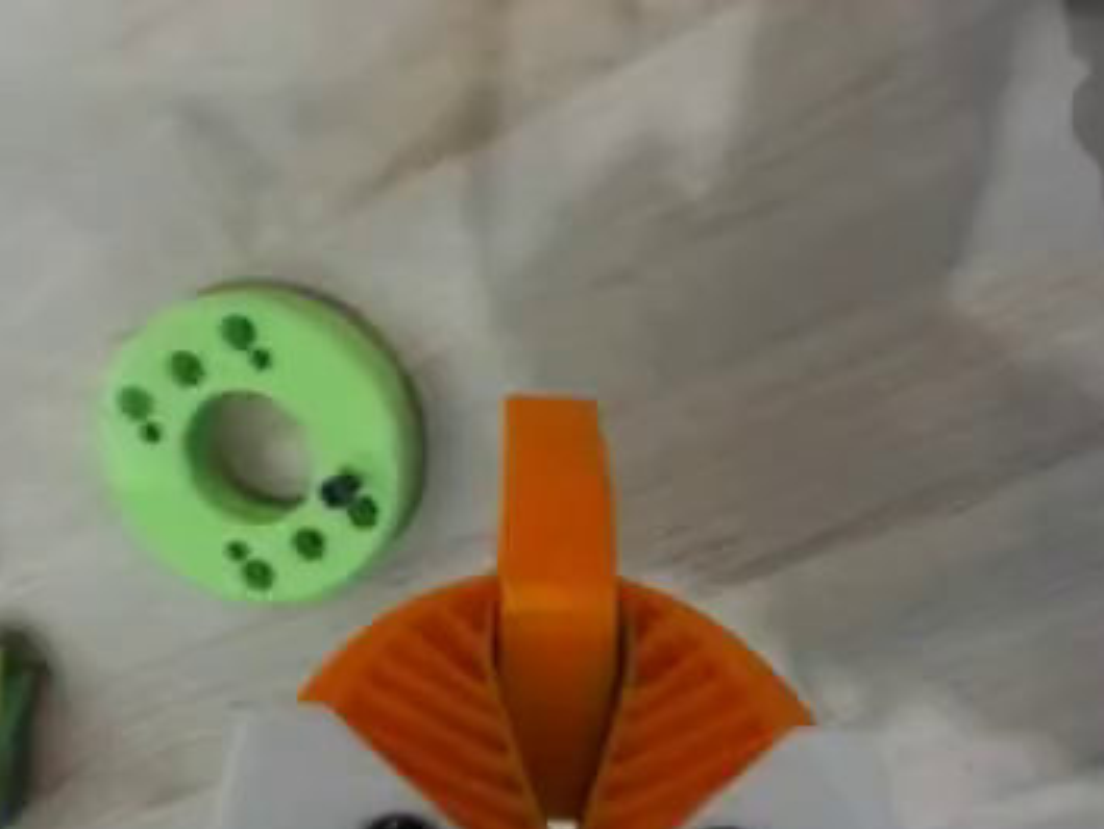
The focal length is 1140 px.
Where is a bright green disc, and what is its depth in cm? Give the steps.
Pixel: (254, 342)
Edge pixels: (145, 326), (377, 559)
Size in the image = √((377 - 145)² + (559 - 326)²) = 329 px
Real size ≈ 8.8 cm
Depth = focal length × real size / size in the image = 1140 × 8.8 / 329 = 30.5 cm
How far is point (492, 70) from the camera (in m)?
0.288
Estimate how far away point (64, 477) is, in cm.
34.9
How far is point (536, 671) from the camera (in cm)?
16.3
